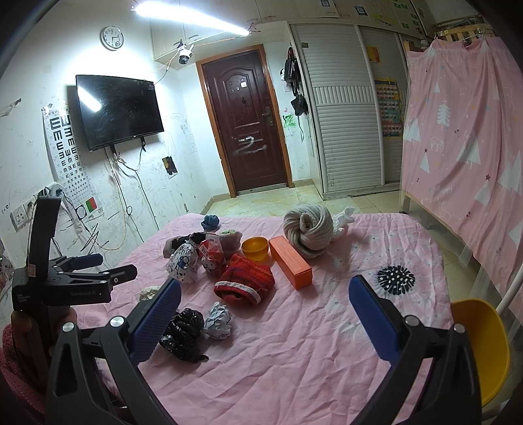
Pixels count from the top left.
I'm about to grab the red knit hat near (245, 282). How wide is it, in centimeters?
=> Looks like 5.7 centimeters.
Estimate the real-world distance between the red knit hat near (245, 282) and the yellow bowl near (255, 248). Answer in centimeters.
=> 9.4 centimeters or so.
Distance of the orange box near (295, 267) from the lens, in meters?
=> I'd estimate 0.234 meters.
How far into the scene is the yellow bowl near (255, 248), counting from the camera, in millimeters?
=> Roughly 314 millimeters from the viewpoint.
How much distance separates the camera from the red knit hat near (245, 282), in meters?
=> Roughly 0.225 meters from the viewpoint.
